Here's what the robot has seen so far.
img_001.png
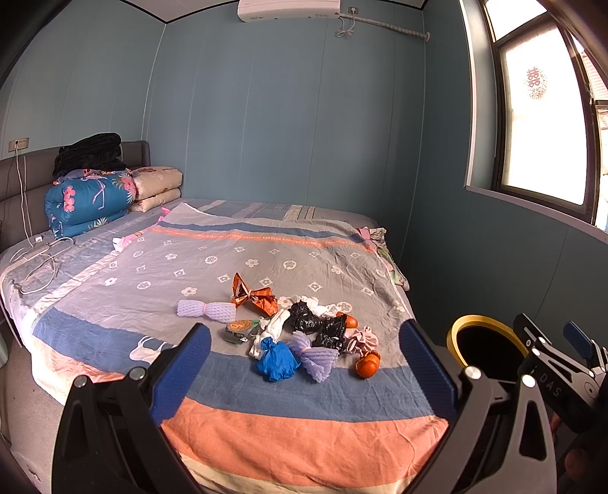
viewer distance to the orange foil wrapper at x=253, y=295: 576 millimeters
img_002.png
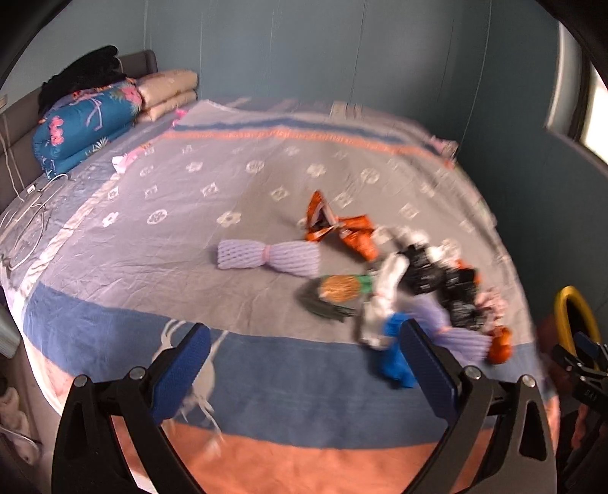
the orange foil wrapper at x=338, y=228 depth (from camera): 371 millimeters
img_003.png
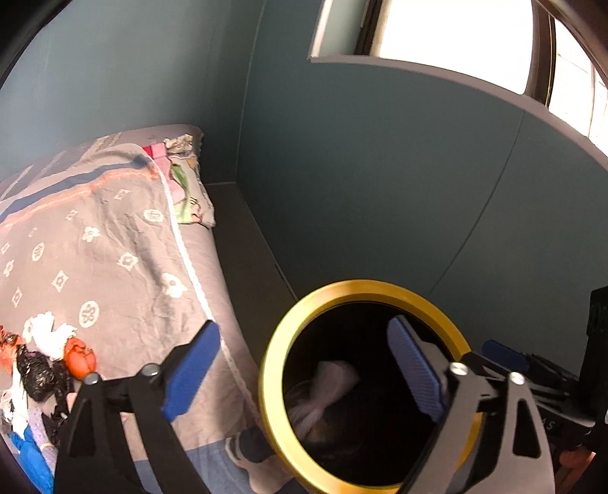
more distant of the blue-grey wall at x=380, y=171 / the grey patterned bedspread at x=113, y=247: the blue-grey wall
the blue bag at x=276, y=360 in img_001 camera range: 384 millimeters
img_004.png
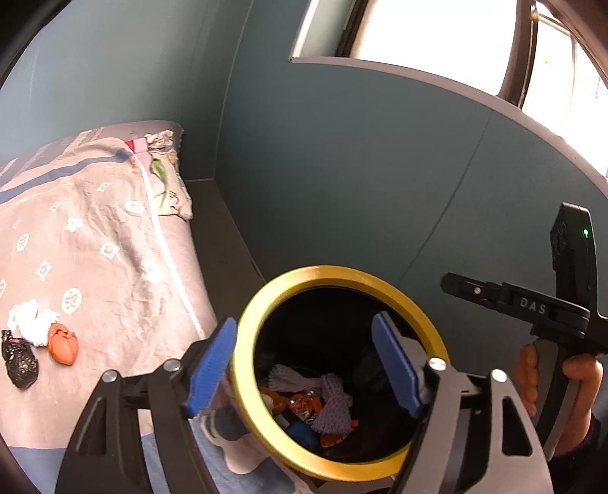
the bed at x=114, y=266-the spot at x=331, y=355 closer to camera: the bed at x=114, y=266
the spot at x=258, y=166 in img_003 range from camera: 1138 millimeters
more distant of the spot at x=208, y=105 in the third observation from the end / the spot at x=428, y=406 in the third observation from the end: the spot at x=208, y=105 in the third observation from the end
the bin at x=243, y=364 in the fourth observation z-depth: 186 millimeters
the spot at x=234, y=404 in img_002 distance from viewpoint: 203 millimeters
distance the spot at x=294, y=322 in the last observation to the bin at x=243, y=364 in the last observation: 147 millimeters
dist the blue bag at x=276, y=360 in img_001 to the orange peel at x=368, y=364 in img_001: 166 millimeters
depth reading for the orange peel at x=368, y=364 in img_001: 385 millimeters
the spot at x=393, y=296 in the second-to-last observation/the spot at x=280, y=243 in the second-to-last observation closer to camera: the spot at x=393, y=296 in the second-to-last observation
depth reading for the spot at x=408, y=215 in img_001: 1794 millimeters
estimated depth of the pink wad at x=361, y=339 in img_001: 445 millimeters
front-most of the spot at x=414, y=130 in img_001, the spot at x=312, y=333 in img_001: the spot at x=312, y=333 in img_001
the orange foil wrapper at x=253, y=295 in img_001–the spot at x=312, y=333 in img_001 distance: 179 millimeters
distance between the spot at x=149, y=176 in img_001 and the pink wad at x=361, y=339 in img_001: 1855 millimeters
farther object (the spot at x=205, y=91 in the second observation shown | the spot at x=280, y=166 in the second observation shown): the spot at x=205, y=91 in the second observation shown
